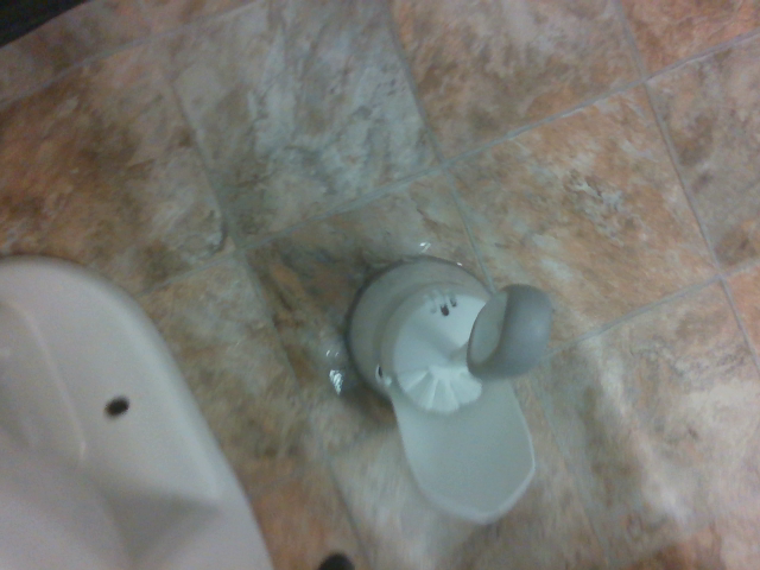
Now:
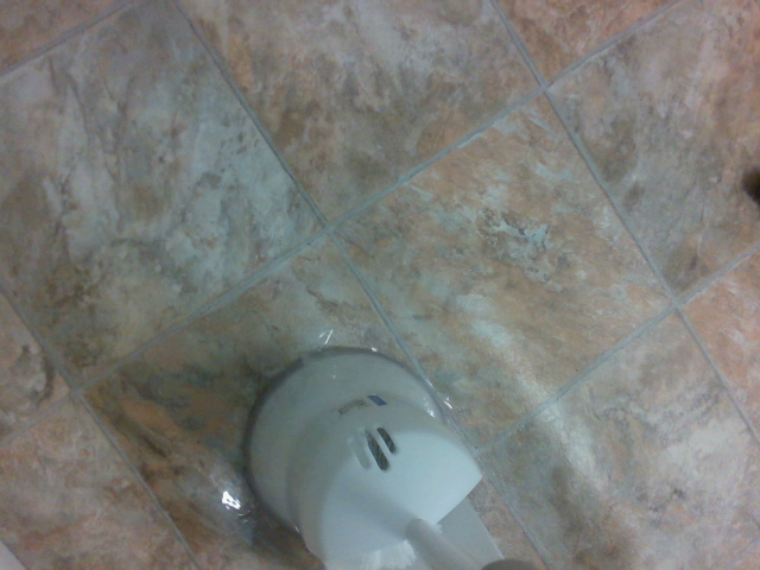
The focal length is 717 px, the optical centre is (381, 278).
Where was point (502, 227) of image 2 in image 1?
[584, 187]
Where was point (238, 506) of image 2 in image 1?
[336, 361]
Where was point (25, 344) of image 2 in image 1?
[212, 210]
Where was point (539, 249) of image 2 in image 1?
[611, 210]
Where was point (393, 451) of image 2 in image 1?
[454, 305]
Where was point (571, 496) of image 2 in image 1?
[598, 414]
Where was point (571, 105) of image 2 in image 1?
[664, 97]
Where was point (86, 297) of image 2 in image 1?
[259, 184]
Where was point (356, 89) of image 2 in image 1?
[489, 58]
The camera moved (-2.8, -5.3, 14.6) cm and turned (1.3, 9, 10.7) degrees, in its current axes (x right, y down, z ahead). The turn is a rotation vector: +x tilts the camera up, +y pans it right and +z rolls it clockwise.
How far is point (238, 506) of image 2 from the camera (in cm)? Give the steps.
In image 1: (336, 361)
Lens distortion: small
Without the rotation = (336, 361) rotated by (-1.3, -9, -10.7) degrees = (240, 397)
Parallax in y = 397 - 506 = -109 px
Pixels from centre = 397 - 278 = 119 px
Depth = (focal length * move down - pixels from centre * move ahead) / parallax = (717 * (-5.3) - 119 * 14.6) / (-109) = (-3800.1 - 1737.4) / (-109) = -5537.5 / (-109) = 50.8 cm
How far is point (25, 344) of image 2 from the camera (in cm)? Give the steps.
In image 1: (212, 210)
Lens distortion: small
Without the rotation = (212, 210) rotated by (-1.3, -9, -10.7) degrees = (80, 268)
Parallax in y = 268 - 344 = -76 px
Pixels from centre = 268 - 278 = -10 px
Depth = (focal length * move down - pixels from centre * move ahead) / parallax = (717 * (-5.3) - (-10) * 14.6) / (-76) = (-3800.1 - (-146)) / (-76) = -3654.1 / (-76) = 48.1 cm
